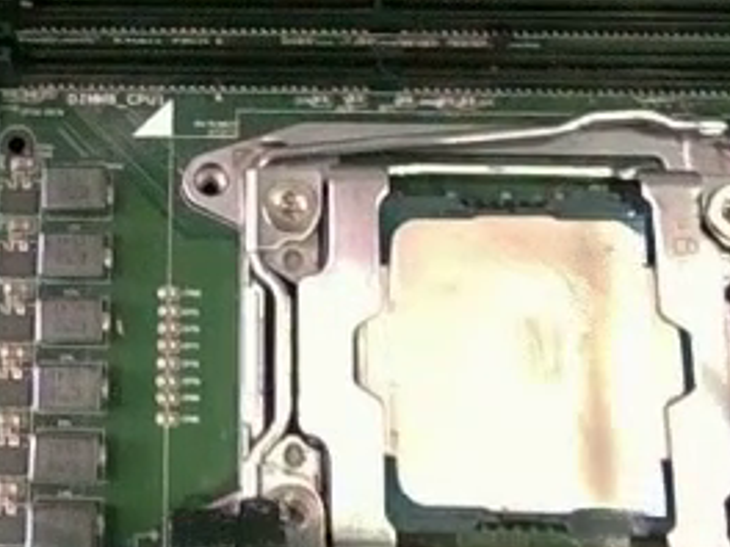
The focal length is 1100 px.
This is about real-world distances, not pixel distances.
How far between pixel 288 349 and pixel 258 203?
0.91 inches

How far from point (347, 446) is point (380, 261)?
0.093ft

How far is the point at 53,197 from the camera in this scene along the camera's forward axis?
0.548 feet

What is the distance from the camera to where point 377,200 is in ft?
0.572

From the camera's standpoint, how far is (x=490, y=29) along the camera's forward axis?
186 millimetres

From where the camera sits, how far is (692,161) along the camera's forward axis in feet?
0.608

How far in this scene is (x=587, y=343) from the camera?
0.574ft

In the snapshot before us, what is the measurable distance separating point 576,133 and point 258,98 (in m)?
0.052

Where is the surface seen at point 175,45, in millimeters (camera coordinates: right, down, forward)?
(-31, -38, 178)

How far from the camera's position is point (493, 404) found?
0.564 feet

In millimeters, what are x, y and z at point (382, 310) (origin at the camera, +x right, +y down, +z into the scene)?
(2, 5, 172)

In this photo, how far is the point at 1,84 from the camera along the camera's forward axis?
6.75 inches

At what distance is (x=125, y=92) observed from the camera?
6.96 inches

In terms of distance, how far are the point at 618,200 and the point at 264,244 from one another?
2.22 inches

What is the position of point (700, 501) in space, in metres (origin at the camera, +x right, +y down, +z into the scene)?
(0.048, 0.032, 0.176)

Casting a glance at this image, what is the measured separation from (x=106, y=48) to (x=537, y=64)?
0.071 metres

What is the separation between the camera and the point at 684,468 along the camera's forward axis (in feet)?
0.577

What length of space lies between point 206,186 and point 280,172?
0.043 ft
